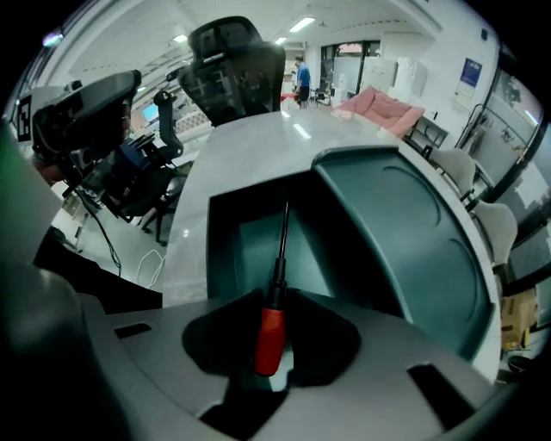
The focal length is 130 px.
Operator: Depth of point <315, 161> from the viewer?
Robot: approx. 0.120 m
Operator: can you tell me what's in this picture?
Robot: a gripper holds a screwdriver with a red handle over an open dark green box on a pale table, with office chairs, a pink couch and a person in the background.
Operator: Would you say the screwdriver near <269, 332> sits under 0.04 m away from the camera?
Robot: no
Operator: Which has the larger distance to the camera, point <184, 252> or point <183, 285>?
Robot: point <184, 252>
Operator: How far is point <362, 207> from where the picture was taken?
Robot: approx. 0.093 m
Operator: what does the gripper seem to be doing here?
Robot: it seems to be putting a screwdriver into a box or taking it out.
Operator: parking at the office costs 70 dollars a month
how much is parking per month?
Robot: 70 dollars
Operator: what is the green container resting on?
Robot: it's on the pale table.
